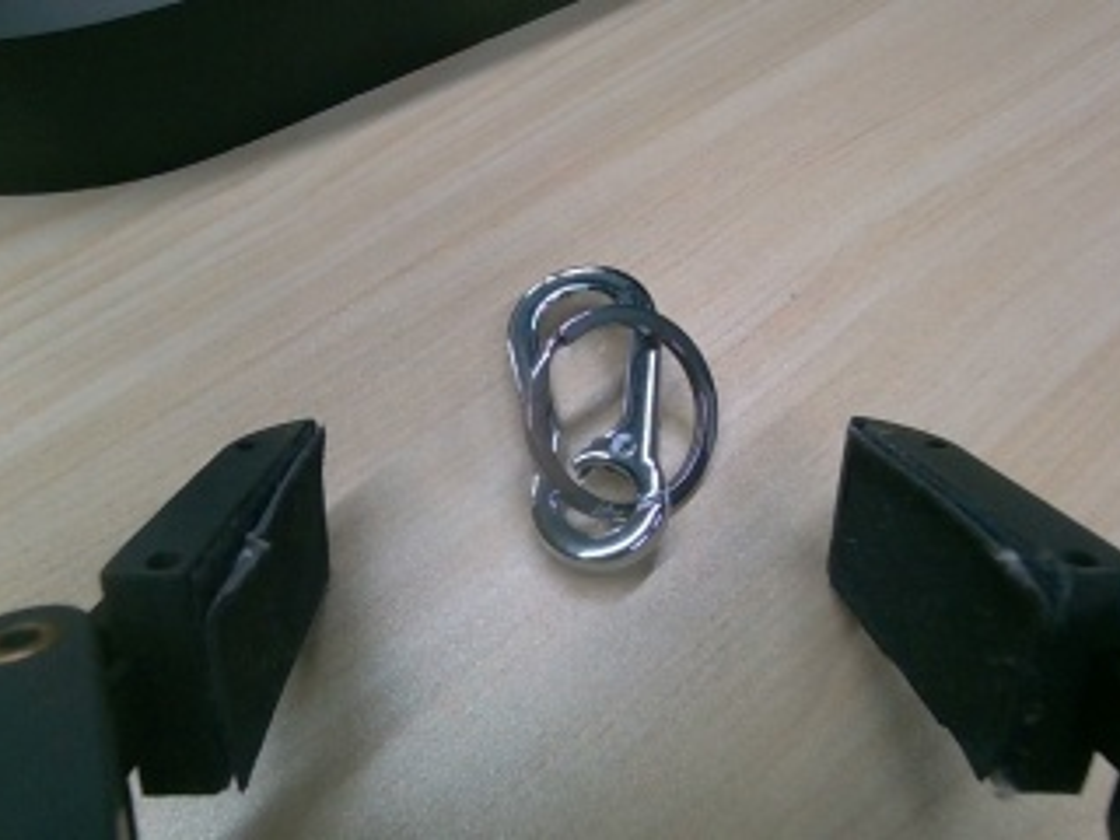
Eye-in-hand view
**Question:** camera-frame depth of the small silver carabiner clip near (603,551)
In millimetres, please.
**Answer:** 105 millimetres

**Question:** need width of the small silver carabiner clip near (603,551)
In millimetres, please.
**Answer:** 29 millimetres

